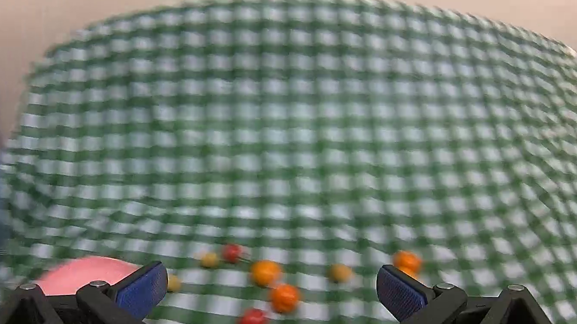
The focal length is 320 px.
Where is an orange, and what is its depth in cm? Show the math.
Location: (265, 271)
Edge pixels: (251, 276), (280, 269)
Size in the image = √((280 − 251)² + (276 − 269)²) = 30 px
Actual size ≈ 4.3 cm
Depth = focal length × actual size / size in the image = 320 × 4.3 / 30 = 45.9 cm
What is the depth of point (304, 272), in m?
0.48
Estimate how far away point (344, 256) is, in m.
0.51
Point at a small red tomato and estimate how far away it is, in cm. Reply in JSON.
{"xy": [253, 322], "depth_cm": 37.4}
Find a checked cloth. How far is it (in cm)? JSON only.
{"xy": [312, 134], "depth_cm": 67.2}
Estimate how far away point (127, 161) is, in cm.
66.8
